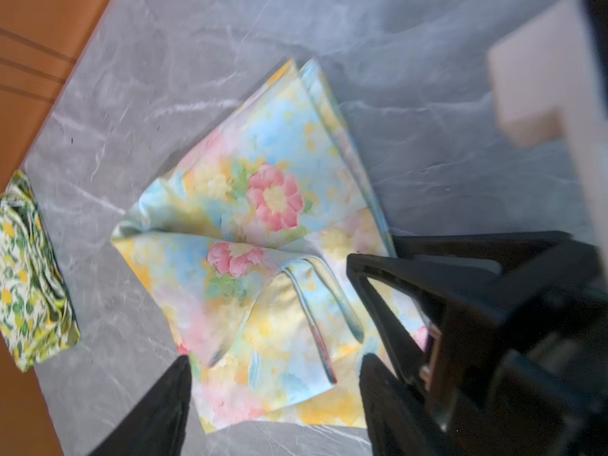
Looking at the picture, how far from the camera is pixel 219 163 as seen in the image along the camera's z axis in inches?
7.84

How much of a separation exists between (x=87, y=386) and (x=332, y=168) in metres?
0.436

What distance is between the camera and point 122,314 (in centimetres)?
29.1

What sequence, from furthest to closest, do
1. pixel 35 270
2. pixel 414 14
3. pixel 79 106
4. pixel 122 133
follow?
pixel 35 270 > pixel 79 106 > pixel 122 133 > pixel 414 14

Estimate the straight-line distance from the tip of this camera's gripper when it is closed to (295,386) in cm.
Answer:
10.7

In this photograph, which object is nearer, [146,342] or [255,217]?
[255,217]

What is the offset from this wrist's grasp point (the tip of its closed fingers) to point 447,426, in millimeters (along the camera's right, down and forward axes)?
(60, 17, 2)

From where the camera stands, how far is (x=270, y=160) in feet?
0.623

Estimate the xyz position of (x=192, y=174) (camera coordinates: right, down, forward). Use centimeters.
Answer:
(-9.5, -4.2, 20.6)

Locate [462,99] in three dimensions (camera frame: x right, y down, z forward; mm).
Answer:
(92, -71, 160)

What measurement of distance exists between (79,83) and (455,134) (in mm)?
395

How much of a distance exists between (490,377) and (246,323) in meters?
0.148

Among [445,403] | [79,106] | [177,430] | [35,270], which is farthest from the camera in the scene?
[35,270]

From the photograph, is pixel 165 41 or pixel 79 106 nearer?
pixel 165 41

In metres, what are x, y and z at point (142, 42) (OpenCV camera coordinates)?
(-0.164, -0.176, 0.239)

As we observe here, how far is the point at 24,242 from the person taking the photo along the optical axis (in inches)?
12.35

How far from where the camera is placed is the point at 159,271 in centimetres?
19.7

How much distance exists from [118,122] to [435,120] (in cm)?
30.5

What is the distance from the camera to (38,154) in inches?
12.69

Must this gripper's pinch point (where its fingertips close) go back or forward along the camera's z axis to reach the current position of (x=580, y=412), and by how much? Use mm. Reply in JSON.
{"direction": "back", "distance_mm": 33}

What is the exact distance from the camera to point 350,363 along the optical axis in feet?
0.608

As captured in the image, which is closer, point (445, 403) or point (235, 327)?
point (445, 403)

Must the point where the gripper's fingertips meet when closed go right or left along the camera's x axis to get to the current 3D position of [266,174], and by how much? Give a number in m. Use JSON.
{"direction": "left", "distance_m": 0.020}

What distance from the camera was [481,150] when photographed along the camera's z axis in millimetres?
160

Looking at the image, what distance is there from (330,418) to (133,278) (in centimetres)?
24.4

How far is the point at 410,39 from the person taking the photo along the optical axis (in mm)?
165

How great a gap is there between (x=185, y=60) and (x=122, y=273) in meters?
0.231
